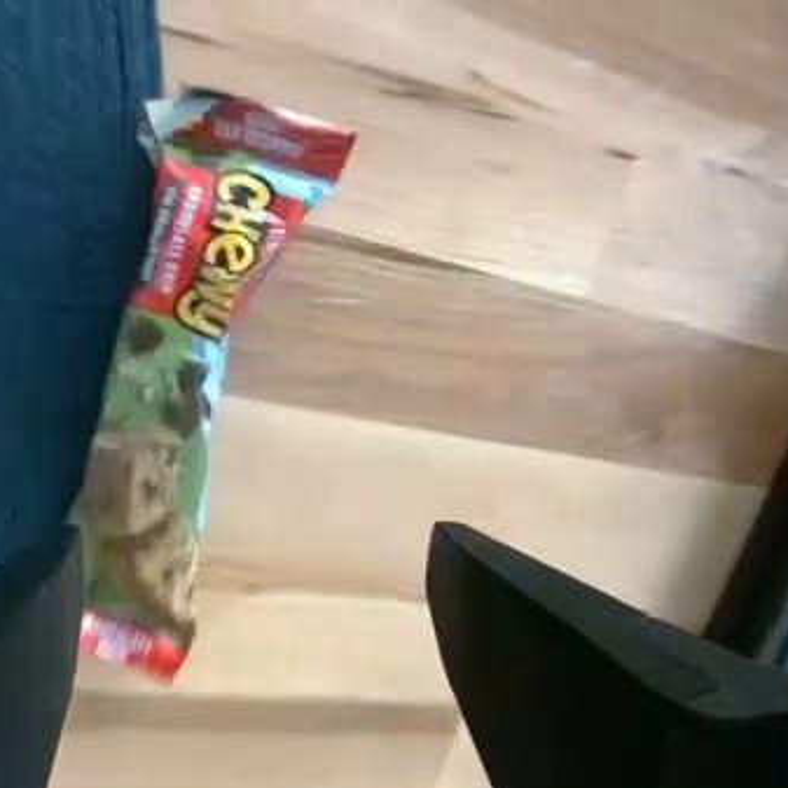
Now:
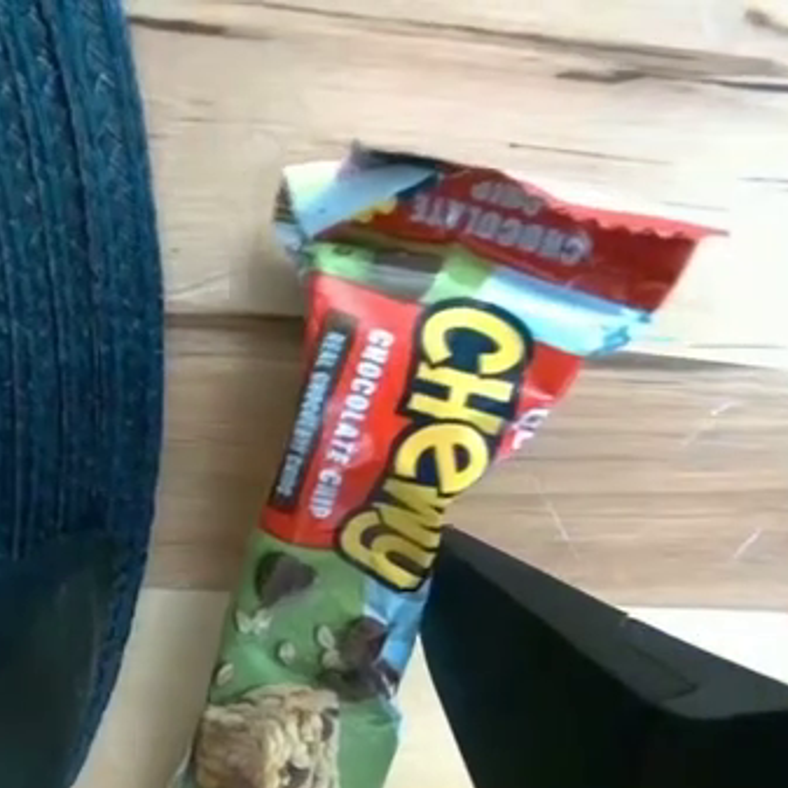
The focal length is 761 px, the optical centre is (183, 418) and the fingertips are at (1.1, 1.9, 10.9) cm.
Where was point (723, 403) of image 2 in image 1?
[468, 294]
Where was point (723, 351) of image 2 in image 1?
[469, 261]
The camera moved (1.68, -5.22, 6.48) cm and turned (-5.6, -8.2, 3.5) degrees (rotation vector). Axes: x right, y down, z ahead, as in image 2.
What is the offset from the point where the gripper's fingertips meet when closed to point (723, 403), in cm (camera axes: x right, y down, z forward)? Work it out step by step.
Same point in image 1: (468, 294)
Lens distortion: small
Corrected for the turn = (468, 294) rotated by (5.6, 8.2, -3.5) degrees = (597, 182)
Parallax in y = 182 - 403 = -221 px
Pixels from centre = 182 - 418 = -236 px
Depth = (focal length · move down - pixels from centre · move ahead) / parallax = (761 · (-5.22) - (-236) · 6.48) / (-221) = (-3972.42 - (-1529.28)) / (-221) = -2443.14 / (-221) = 11.1 cm
Right of the camera = (x - centre x) · depth / focal length = (723 - 183) · 11.1 / 761 = 7.9 cm
Down from the camera = (y - centre y) · depth / focal length = (403 - 418) · 11.1 / 761 = -0.2 cm
From the fingertips = (right, down, depth) - fingertips = (7.9, -0.2, 11.1) - (1.1, 1.9, 10.9) = (6.8, -2.1, 0.2) cm
Between the fingers? no
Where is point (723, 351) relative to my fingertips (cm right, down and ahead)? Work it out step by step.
Same point in image 1: (469, 261)
Lens distortion: small
Corrected for the turn = (469, 261) rotated by (5.6, 8.2, -3.5) degrees = (598, 145)
Parallax in y = 145 - 351 = -206 px
Pixels from centre = 145 - 418 = -273 px
Depth = (focal length · move down - pixels from centre · move ahead) / parallax = (761 · (-5.22) - (-273) · 6.48) / (-206) = (-3972.42 - (-1769.04)) / (-206) = -2203.38 / (-206) = 10.7 cm
Right of the camera = (x - centre x) · depth / focal length = (723 - 183) · 10.7 / 761 = 7.6 cm
Down from the camera = (y - centre y) · depth / focal length = (351 - 418) · 10.7 / 761 = -0.9 cm
From the fingertips = (right, down, depth) - fingertips = (7.6, -0.9, 10.7) - (1.1, 1.9, 10.9) = (6.5, -2.8, -0.2) cm
Between the fingers? no
